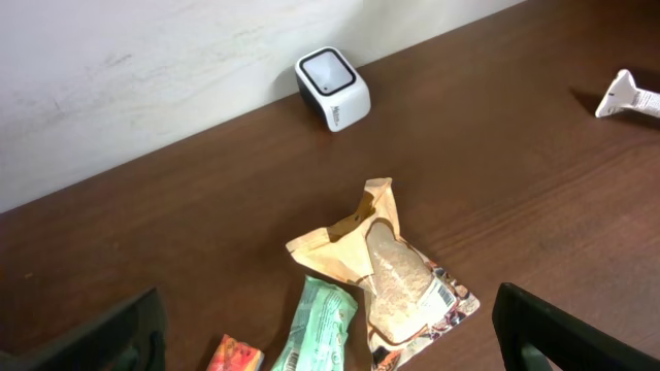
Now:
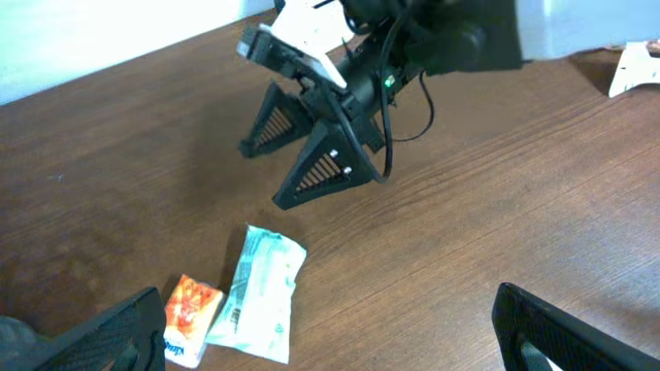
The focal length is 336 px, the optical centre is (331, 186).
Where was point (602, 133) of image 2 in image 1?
[612, 188]
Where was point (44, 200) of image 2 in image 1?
[101, 267]
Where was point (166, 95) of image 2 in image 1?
[208, 170]
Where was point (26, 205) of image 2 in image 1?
[86, 272]
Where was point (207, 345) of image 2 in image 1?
out of view
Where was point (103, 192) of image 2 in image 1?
[152, 258]
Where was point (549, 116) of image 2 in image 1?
[557, 174]
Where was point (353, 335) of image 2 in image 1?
out of view
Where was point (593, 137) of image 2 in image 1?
[603, 192]
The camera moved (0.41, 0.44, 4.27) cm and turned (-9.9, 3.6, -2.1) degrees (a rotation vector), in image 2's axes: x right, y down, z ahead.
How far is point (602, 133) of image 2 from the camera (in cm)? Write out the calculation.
Match in image 1: (612, 188)
Lens distortion: small
With the camera's turn undone = (612, 188) rotated by (9.9, -3.6, 2.1) degrees = (581, 140)
Shift in x = 581 - 602 = -21 px
Pixels from centre = 581 - 331 = 250 px
Depth = (focal length * move right - pixels from centre * move ahead) / shift = (336 * 0.41 - 250 * 4.27) / (-21) = (137.76 - 1067.5) / (-21) = -929.74 / (-21) = 44.3 cm
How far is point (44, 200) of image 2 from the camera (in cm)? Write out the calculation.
Match in image 1: (101, 267)
Lens distortion: small
With the camera's turn undone = (101, 267) rotated by (9.9, -3.6, 2.1) degrees = (73, 201)
Shift in x = 73 - 44 = 29 px
Pixels from centre = 73 - 331 = -258 px
Depth = (focal length * move right - pixels from centre * move ahead) / shift = (336 * 0.41 - (-258) * 4.27) / 29 = (137.76 - (-1101.66)) / 29 = 1239.42 / 29 = 42.7 cm
